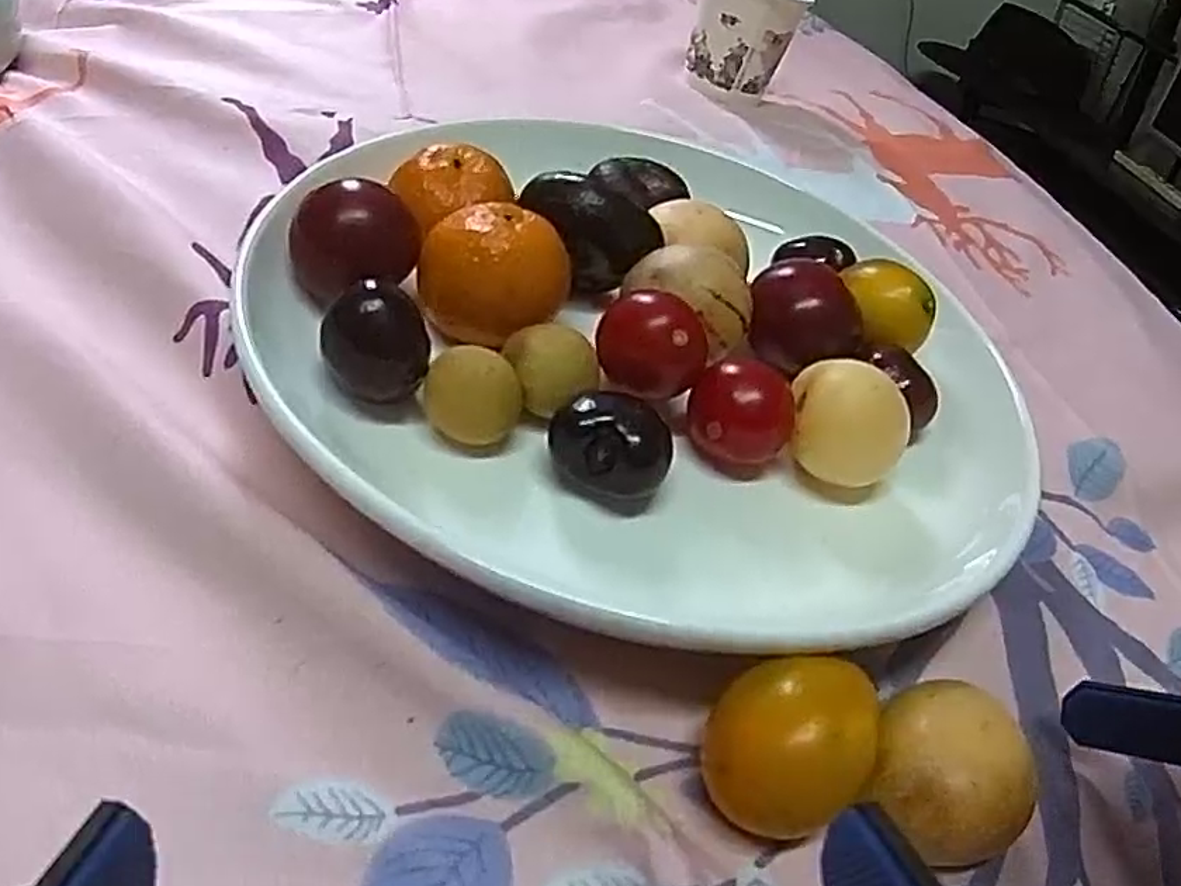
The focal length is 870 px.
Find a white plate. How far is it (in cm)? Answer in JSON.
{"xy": [731, 564], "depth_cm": 22.0}
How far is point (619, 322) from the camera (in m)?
0.228
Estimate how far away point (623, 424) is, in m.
0.213
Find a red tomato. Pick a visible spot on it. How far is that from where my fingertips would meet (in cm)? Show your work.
Where the fingertips would meet: at (483, 791), depth ≈ 13.1 cm
Red tomato: at (653, 342), depth ≈ 22.5 cm
Ahead = object depth - fingertip depth = 22.5 - 13.1 = 9.4 cm
Right of the fingertips ≈ 4.5 cm
Down from the fingertips ≈ -9.5 cm
Total distance = √(ahead² + right² + down²) = √(9.4² + 4.5² + (-9.5)²) = 14.1 cm
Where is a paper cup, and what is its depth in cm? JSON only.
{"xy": [747, 11], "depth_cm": 41.6}
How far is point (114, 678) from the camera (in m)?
0.183
